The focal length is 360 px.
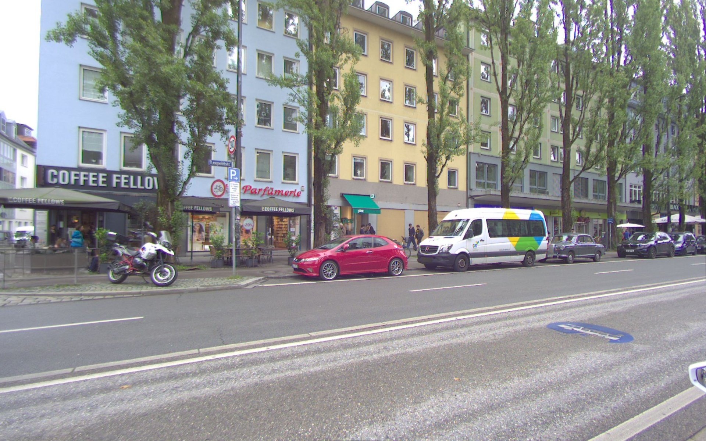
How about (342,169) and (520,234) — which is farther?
(342,169)

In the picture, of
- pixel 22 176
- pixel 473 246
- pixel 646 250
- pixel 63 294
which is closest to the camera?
pixel 63 294

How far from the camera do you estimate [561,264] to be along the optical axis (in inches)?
625

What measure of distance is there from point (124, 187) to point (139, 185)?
72 centimetres

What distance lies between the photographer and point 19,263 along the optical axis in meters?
9.08

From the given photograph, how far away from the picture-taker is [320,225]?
1717cm

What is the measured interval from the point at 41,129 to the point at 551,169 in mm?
39569

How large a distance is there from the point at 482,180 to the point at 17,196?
29.9 m

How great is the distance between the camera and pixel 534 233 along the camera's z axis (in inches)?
665

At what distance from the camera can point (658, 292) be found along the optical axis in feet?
25.9

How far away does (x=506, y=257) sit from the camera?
15.8 meters

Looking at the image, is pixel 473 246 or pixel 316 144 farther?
pixel 316 144

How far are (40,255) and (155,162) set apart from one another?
4933 millimetres

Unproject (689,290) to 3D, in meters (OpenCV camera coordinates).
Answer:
(7.58, 1.46, 8.21)

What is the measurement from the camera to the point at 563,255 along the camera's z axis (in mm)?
18512

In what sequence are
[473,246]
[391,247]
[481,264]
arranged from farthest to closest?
[481,264]
[473,246]
[391,247]

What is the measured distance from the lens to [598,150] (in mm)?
27120

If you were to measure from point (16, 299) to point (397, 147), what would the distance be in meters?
23.0

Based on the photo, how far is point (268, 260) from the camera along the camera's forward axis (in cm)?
1632

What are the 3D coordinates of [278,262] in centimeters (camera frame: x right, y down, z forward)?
(-334, 164, 1564)

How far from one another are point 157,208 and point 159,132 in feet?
8.93

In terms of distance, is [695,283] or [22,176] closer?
[695,283]

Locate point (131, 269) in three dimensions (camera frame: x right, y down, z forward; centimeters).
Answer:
(-605, 121, 978)
